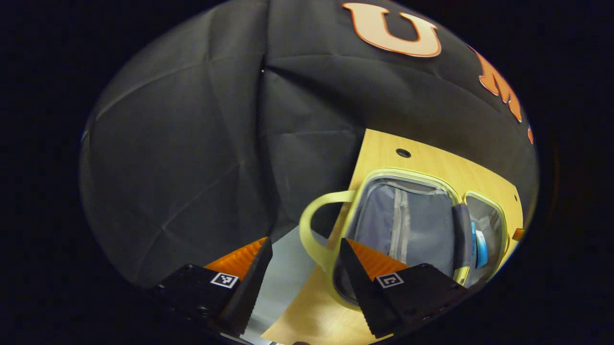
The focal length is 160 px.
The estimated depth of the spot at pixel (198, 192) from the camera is 0.37 meters.
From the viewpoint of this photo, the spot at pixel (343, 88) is 0.45 meters away.
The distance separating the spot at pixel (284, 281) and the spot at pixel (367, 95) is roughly 1.12 meters.
